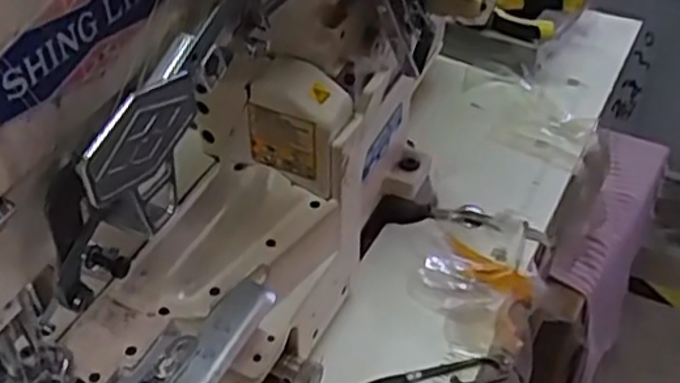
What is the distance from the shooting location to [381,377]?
1.649 ft

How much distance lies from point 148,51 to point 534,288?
364mm

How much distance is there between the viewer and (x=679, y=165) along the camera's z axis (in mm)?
1778

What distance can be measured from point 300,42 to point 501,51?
350 millimetres

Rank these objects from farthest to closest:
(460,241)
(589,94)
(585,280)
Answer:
(585,280) > (589,94) > (460,241)

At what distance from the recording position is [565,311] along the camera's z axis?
0.99m

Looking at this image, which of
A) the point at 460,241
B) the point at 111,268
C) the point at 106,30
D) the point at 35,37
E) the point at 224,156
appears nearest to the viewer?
the point at 35,37

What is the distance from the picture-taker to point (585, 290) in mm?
1020

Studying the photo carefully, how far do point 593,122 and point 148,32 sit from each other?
511 millimetres

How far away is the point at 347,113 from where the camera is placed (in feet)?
1.42

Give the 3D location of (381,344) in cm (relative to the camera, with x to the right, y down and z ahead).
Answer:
(2.8, 10.3, 52.3)

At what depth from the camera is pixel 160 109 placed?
264 millimetres

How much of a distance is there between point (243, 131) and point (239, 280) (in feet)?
0.30

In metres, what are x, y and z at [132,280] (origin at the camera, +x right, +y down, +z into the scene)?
(-0.110, 0.047, 0.405)

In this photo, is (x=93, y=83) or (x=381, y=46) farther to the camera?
(x=381, y=46)

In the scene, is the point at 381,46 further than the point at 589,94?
No

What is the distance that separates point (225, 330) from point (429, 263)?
0.22 metres

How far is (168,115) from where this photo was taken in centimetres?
27.0

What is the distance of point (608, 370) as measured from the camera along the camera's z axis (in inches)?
54.01

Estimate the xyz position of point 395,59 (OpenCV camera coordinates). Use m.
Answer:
(0.035, -0.083, 0.500)

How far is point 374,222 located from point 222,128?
0.20 m

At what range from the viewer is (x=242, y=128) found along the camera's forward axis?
45.2 centimetres

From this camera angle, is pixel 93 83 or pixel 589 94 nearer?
pixel 93 83
